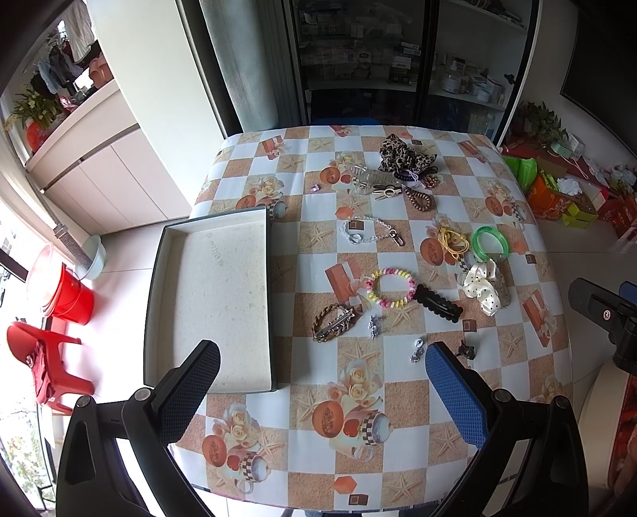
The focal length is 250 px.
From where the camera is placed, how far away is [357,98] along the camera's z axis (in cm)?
82.4

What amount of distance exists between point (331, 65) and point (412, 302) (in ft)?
2.982

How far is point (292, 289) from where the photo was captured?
0.370m

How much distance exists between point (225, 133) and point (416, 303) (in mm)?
656

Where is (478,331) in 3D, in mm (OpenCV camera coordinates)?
(241, 91, 315)

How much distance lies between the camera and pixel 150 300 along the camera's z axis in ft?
1.098

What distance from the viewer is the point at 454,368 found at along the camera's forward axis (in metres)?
0.082

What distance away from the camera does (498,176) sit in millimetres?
441

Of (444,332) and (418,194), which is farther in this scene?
(418,194)

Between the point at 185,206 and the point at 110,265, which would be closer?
the point at 185,206

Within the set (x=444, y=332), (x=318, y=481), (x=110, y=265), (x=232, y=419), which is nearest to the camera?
(x=318, y=481)

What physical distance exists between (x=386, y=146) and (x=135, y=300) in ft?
4.260

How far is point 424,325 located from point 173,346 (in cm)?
38.9

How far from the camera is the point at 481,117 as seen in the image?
822 millimetres

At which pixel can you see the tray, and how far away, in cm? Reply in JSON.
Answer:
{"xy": [160, 278], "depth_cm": 37.1}

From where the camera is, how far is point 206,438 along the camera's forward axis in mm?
273

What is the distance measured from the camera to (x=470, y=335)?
31.4 cm

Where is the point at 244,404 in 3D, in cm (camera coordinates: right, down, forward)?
(-10.9, 18.6, 29.8)
